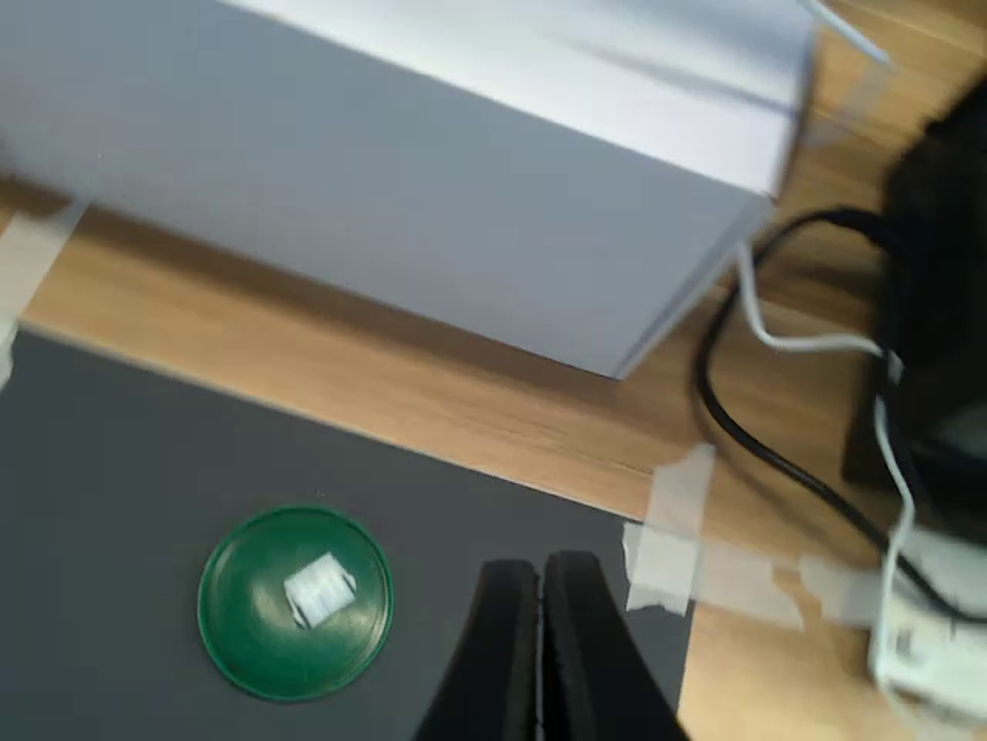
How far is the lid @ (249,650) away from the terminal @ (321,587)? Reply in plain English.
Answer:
Around 42 mm, point to point.
